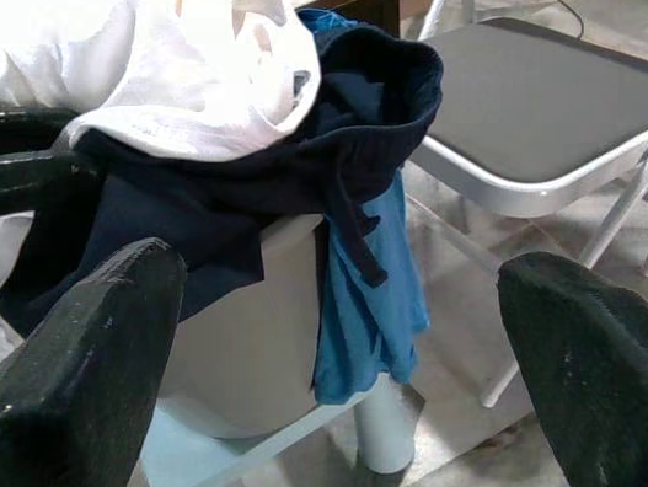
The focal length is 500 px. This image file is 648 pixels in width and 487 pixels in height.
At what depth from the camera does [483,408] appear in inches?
31.25

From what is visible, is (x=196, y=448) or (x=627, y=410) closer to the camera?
(x=627, y=410)

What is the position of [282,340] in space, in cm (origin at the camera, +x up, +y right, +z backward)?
(-7.8, -3.5, -40.3)

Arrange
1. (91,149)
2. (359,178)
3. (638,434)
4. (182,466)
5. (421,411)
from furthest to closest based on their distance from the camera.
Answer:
(421,411) → (182,466) → (359,178) → (91,149) → (638,434)

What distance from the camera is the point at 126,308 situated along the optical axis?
74 mm

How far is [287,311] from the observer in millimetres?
378

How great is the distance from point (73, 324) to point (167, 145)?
180 millimetres

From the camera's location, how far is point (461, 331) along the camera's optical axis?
889 millimetres

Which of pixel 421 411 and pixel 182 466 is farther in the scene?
pixel 421 411

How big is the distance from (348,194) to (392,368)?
174 millimetres

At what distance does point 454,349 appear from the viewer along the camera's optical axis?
0.867 metres

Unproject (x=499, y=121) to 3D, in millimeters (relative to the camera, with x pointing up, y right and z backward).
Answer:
(143, 205, -597)

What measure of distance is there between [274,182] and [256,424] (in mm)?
303

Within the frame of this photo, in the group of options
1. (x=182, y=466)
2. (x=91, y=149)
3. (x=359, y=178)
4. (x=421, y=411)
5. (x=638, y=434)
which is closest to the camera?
(x=638, y=434)

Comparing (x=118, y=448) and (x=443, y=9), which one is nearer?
(x=118, y=448)

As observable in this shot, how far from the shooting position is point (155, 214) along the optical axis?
0.797 feet

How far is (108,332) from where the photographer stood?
67 mm

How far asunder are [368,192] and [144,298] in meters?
0.245

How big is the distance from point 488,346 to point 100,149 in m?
0.770

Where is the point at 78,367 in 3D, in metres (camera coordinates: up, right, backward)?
(-0.015, -0.030, -0.060)

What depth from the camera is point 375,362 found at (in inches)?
16.98

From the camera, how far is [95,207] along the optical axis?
243 millimetres

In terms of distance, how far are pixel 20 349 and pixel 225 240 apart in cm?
20.4
